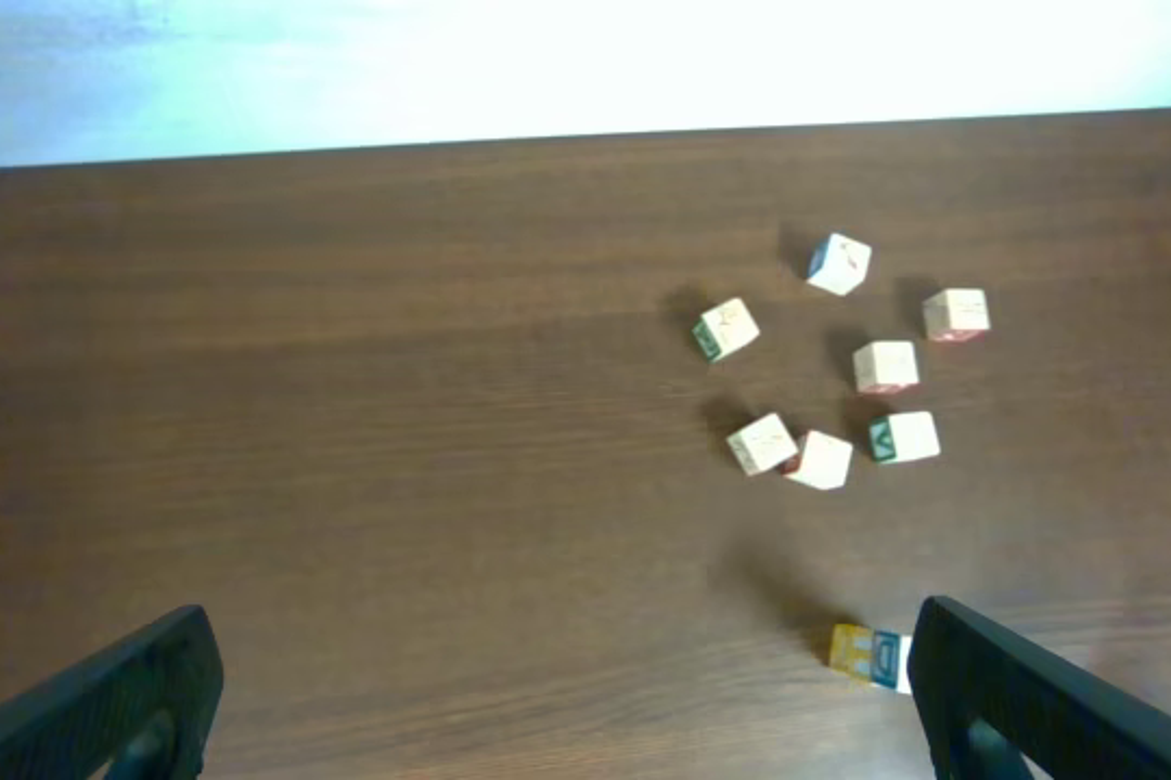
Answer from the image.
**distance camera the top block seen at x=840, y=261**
Roughly 50.5 cm from the viewpoint.

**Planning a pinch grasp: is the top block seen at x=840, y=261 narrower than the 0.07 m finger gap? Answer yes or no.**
yes

